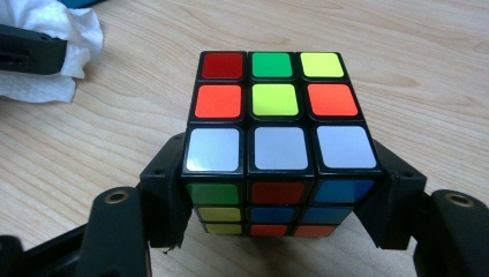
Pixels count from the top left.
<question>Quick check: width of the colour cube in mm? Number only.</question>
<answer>55</answer>
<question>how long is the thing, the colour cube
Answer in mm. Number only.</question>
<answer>78</answer>
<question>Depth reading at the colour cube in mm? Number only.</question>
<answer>69</answer>
